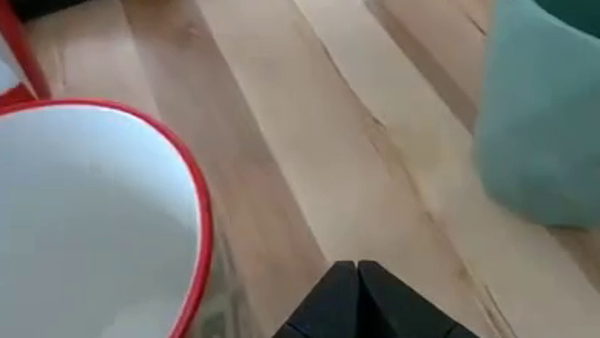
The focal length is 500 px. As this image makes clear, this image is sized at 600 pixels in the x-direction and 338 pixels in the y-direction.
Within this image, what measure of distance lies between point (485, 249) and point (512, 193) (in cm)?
2.5

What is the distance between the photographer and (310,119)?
9.85 inches

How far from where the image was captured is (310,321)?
0.073 metres

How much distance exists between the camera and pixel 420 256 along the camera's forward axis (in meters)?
0.200

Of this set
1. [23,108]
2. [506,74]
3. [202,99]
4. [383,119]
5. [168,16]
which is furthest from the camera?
[168,16]

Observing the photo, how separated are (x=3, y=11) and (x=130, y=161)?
0.411 ft

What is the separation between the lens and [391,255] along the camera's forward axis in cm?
20.2

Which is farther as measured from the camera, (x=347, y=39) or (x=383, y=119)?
(x=347, y=39)

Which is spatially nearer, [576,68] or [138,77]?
[576,68]

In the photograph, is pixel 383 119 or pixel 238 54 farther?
pixel 238 54

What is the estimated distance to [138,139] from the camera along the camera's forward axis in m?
0.119

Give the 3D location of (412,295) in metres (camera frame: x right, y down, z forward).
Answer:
(0.019, 0.022, 0.084)

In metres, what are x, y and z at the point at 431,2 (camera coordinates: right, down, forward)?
(0.076, -0.097, 0.293)

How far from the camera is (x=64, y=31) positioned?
31.4cm

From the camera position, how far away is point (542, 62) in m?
0.144

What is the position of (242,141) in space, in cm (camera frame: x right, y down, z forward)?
(-2.8, -1.3, 24.7)

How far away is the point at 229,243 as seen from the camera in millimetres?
213

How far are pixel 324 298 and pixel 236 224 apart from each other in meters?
0.140

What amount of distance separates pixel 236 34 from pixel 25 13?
13.8cm

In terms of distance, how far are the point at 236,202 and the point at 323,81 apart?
0.272 feet

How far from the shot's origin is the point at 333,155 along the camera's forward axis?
236 millimetres

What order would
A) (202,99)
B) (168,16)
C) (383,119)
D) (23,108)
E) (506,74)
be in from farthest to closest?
(168,16), (202,99), (383,119), (506,74), (23,108)

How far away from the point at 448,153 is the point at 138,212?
0.483 ft
